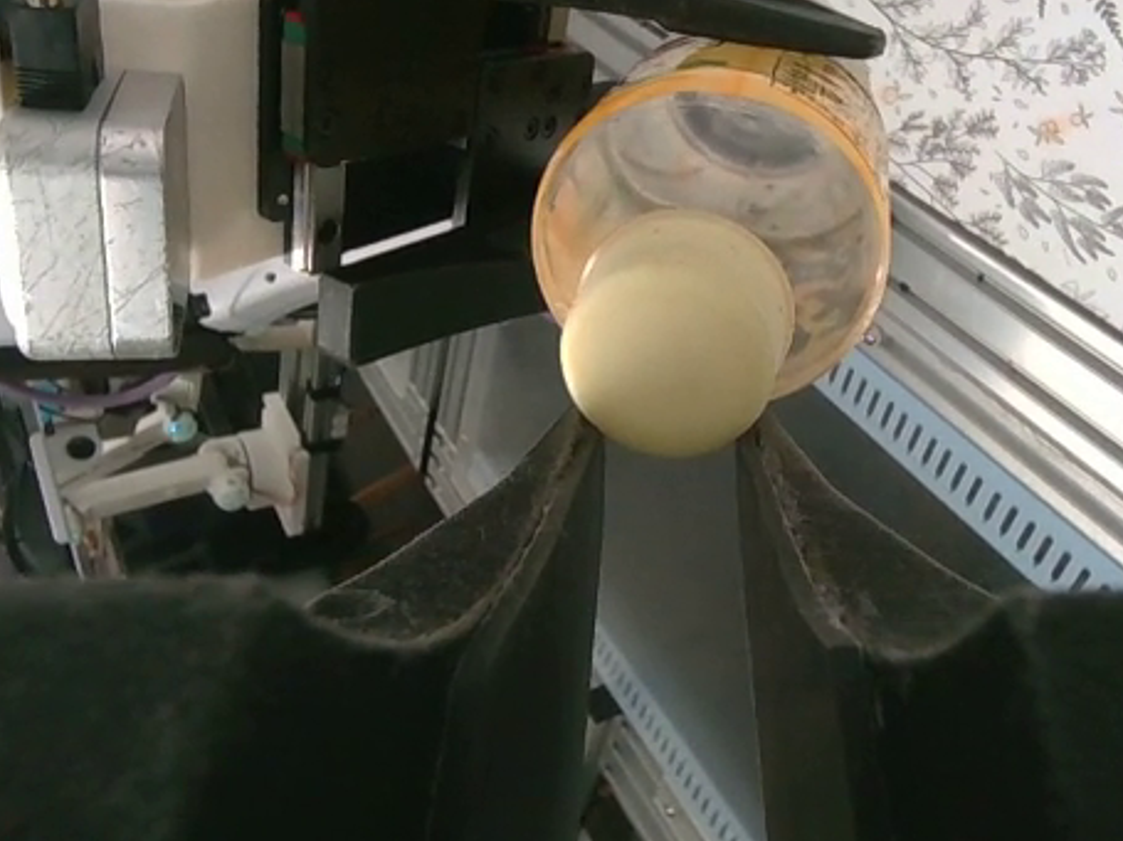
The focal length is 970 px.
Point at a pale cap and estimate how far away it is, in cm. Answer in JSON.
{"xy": [677, 329], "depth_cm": 12.9}
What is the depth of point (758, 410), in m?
0.133
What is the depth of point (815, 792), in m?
0.063
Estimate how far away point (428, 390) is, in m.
1.065
